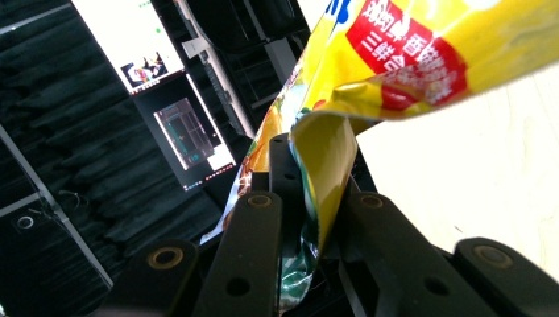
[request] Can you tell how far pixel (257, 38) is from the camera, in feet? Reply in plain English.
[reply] I'd say 4.2 ft.
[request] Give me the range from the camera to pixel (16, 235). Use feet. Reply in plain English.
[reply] It's about 7.2 ft away.
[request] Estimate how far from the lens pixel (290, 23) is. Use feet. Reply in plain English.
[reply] The depth is 4.0 ft.
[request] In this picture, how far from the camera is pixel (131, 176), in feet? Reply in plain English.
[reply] 7.6 ft.
